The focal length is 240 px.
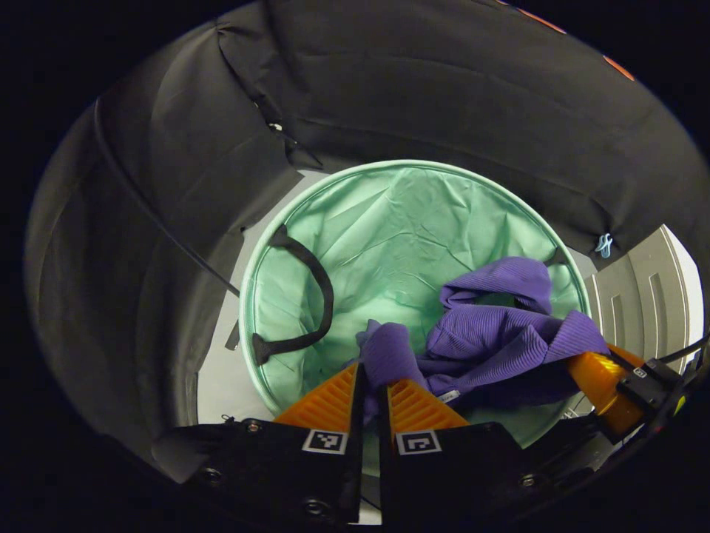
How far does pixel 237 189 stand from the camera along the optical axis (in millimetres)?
623

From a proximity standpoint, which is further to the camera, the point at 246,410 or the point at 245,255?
the point at 245,255

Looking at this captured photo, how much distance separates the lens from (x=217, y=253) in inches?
23.94

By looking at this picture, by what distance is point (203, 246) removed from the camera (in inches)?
22.45

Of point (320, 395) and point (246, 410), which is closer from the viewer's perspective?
point (320, 395)

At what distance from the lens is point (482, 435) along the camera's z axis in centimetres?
5.6

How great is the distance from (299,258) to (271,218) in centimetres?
52.2

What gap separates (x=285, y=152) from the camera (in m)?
0.76

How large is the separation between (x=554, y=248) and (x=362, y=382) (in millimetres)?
274

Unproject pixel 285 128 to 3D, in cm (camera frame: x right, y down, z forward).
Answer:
(-26.4, -56.8, 70.0)

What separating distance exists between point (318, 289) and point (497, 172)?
2.439ft

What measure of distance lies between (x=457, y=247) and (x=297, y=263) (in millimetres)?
258

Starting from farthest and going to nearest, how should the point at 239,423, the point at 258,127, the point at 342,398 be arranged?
the point at 258,127
the point at 342,398
the point at 239,423

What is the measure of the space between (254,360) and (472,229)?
326mm

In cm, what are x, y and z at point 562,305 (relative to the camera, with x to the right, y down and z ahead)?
(23.9, 5.1, 19.2)

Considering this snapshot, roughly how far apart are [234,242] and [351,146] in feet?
1.71

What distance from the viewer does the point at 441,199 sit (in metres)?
0.29

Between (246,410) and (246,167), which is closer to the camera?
(246,410)

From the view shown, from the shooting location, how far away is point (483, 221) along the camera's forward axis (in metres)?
0.29

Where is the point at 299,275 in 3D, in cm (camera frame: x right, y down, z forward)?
(-5.1, 1.0, 21.5)

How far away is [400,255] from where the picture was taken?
0.39 m

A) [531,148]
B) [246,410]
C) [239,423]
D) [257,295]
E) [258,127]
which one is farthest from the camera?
[258,127]

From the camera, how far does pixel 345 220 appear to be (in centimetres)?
27.3
